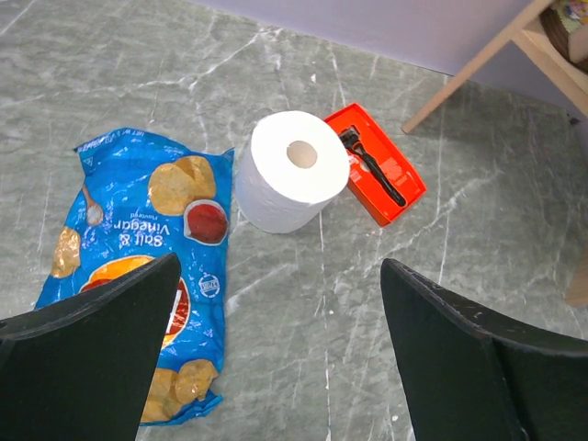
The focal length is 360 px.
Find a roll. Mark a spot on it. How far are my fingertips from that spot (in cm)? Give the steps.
Where the fingertips would meet: pixel (278, 265), depth ≈ 14.9 cm
Roll: pixel (292, 172), depth ≈ 36.7 cm
Ahead = object depth − fingertip depth = 36.7 − 14.9 = 21.8 cm
Right of the fingertips ≈ 0.6 cm
Down from the fingertips ≈ -6.9 cm
Straight-line distance = √(ahead² + right² + down²) = √(21.8² + 0.6² + (-6.9)²) = 22.9 cm
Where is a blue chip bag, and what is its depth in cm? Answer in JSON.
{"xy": [153, 197], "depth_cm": 37.3}
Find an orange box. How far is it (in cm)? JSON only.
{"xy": [399, 170], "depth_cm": 53.6}
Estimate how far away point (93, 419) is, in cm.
8.8
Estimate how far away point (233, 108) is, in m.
0.493
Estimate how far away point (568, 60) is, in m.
0.408
